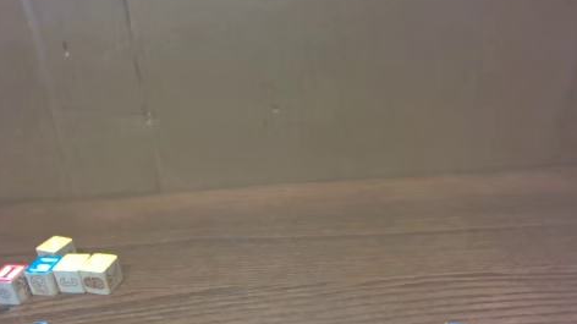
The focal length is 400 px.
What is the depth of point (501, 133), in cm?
59.1
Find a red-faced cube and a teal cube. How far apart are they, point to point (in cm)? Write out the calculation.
Red-faced cube: at (7, 283), depth: about 40.5 cm
Teal cube: at (42, 275), depth: about 41.3 cm
Difference in the image plane: about 3.2 cm
Depth difference = 41.3 - 40.5 = 0.8 cm
Distance = sqrt(difference in the image plane^2 + depth difference^2) = sqrt(3.2^2 + 0.8^2) = 3.3 cm
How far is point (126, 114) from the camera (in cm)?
59.7
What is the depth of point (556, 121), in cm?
58.2
